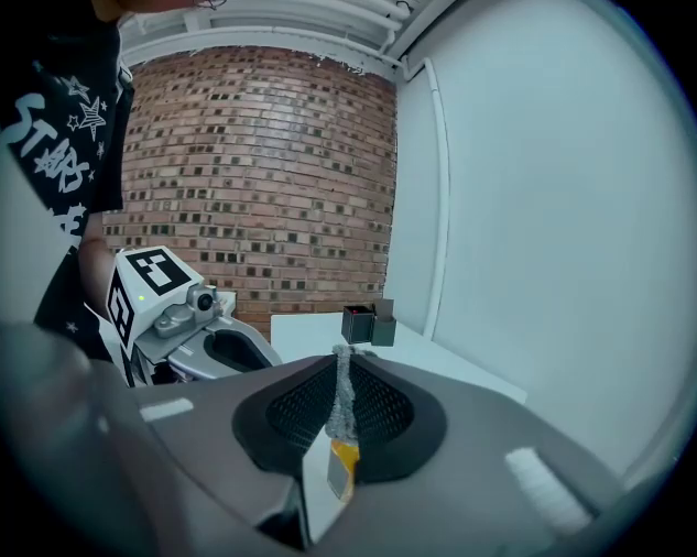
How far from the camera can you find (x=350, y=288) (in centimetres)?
92.9

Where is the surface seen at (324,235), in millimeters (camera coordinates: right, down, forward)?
(-124, -222, 826)

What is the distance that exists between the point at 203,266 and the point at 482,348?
118.7cm

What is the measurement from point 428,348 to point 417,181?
0.779 meters

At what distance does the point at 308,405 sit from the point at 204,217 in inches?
35.89

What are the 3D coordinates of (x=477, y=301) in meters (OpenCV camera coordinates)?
(0.435, 0.078, 0.478)

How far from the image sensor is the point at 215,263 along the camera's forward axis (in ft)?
2.168

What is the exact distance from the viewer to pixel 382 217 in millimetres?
925

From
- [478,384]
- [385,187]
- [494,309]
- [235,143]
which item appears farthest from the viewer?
[385,187]

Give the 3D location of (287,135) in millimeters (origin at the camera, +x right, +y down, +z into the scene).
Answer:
(-308, -725, 659)

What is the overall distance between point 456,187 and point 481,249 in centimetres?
27.6

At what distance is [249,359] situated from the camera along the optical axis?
14.4 cm

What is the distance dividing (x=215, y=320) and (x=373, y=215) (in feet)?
2.968

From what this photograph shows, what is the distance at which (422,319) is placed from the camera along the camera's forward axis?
2.312 feet

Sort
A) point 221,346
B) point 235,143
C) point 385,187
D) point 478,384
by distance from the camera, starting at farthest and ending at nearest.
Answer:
point 385,187
point 235,143
point 478,384
point 221,346

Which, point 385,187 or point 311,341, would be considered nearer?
point 311,341

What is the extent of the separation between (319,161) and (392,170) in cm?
44.9

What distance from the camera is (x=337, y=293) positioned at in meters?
0.906

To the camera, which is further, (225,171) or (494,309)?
(225,171)

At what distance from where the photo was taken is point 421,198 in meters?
0.724

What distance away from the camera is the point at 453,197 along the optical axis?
1.850ft

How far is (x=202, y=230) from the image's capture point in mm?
611

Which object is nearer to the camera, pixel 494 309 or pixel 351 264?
pixel 494 309
